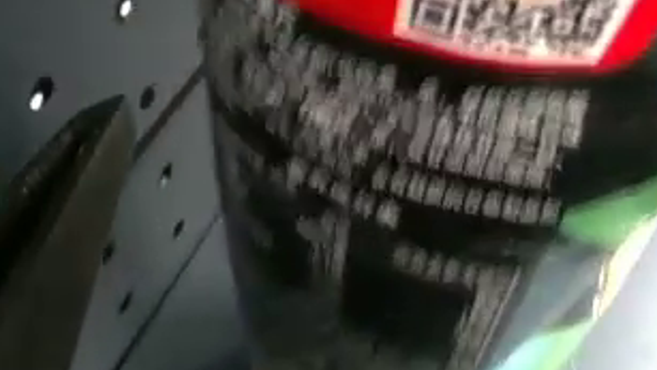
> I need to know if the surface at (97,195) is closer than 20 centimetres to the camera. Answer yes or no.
Yes
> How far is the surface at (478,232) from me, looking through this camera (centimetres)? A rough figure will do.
Around 6 centimetres
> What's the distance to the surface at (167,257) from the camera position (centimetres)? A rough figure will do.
Around 19 centimetres
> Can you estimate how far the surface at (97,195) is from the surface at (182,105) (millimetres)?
Around 68 millimetres
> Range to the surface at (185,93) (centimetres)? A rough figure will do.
Around 17 centimetres
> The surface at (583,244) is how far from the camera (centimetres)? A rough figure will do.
Around 6 centimetres
